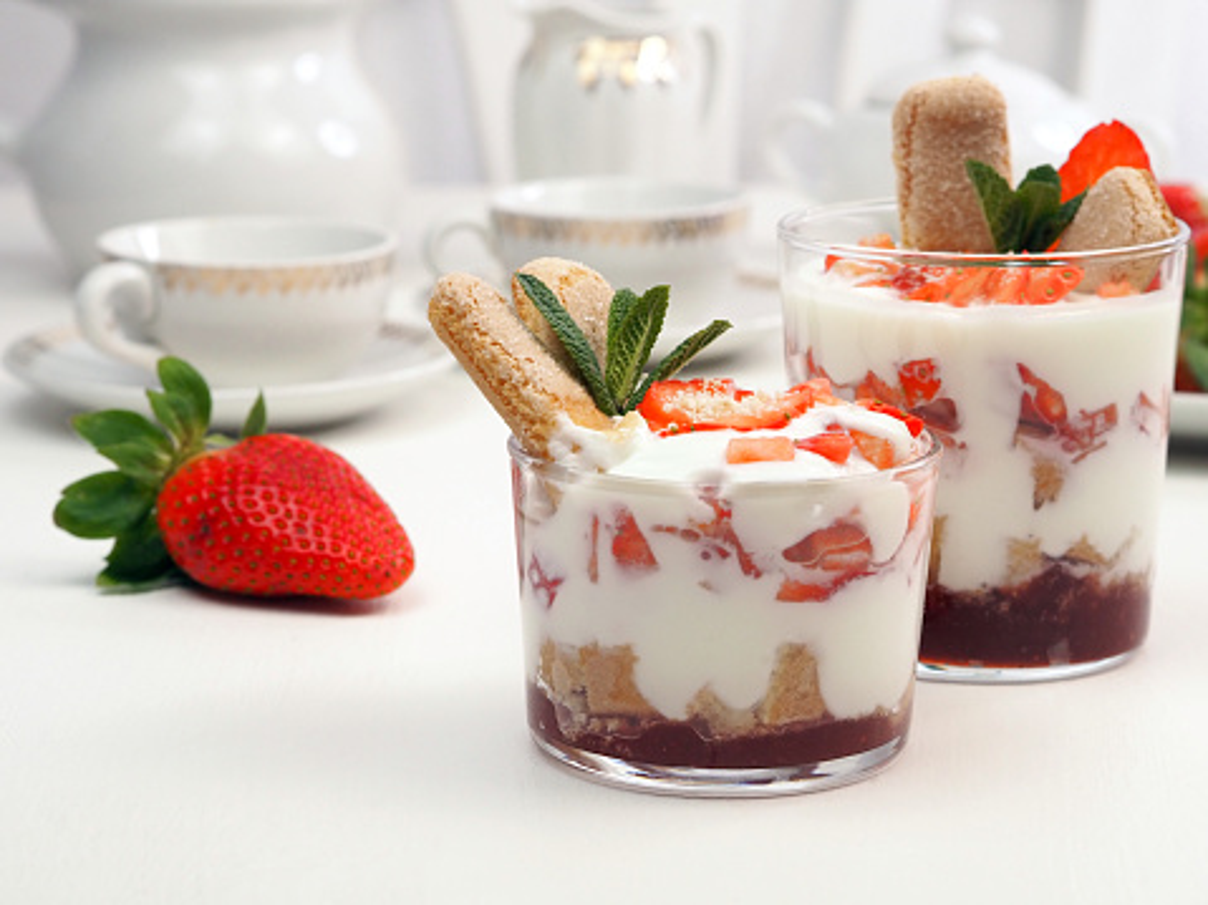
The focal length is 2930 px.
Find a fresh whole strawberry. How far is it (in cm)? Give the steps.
Position in the image: (230, 505)
Edges: (76, 429), (412, 558)
Size in the image = √((412 − 76)² + (558 − 429)²) = 360 px
Physical size ≈ 8.8 cm
Depth = focal length × physical size ÷ size in the image = 2930 × 8.8 ÷ 360 = 71.6 cm
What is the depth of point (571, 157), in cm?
112.3
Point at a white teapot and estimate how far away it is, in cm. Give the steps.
Position in the image: (871, 122)
Edges: (765, 147), (1148, 127)
Size in the image = √((1148 − 765)² + (147 − 127)²) = 384 px
Physical size ≈ 14.0 cm
Depth = focal length × physical size ÷ size in the image = 2930 × 14.0 ÷ 384 = 106.8 cm
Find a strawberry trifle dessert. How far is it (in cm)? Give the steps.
Position in the image: (1007, 374)
Edges: (952, 81), (1068, 671)
Size in the image = √((1068 − 952)² + (671 − 81)²) = 601 px
Physical size ≈ 13.7 cm
Depth = focal length × physical size ÷ size in the image = 2930 × 13.7 ÷ 601 = 66.8 cm
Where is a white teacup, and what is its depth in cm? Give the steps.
Position in the image: (240, 296)
Edges: (76, 298), (387, 293)
Size in the image = √((387 − 76)² + (298 − 293)²) = 311 px
Physical size ≈ 9.3 cm
Depth = focal length × physical size ÷ size in the image = 2930 × 9.3 ÷ 311 = 87.6 cm
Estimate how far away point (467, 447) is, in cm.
87.0
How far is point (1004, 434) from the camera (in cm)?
66.1
